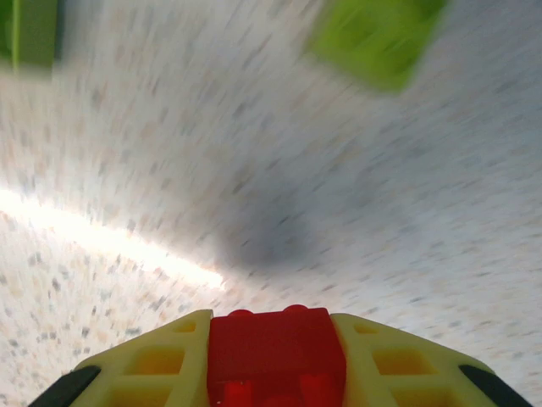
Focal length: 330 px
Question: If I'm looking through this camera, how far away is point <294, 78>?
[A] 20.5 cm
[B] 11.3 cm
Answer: B

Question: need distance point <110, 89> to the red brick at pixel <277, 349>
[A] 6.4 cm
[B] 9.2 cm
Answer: B

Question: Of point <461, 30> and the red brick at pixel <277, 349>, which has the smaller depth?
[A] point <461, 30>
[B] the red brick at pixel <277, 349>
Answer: B

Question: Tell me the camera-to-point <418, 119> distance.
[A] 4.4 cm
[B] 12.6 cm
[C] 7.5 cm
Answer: B

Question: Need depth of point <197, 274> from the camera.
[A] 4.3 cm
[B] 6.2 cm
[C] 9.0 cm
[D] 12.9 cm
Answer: D

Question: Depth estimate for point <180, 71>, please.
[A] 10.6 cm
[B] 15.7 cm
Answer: A

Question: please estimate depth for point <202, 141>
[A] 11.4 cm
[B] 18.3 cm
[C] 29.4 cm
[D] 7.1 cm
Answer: A

